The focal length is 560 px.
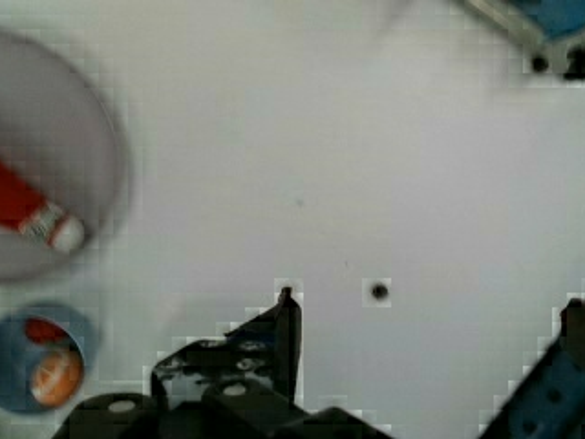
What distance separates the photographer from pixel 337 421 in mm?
85

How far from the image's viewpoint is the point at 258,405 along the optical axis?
0.319 ft

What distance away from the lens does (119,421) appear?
3.65 inches

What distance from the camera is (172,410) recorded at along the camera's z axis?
0.103 metres

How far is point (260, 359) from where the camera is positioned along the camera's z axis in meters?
0.117
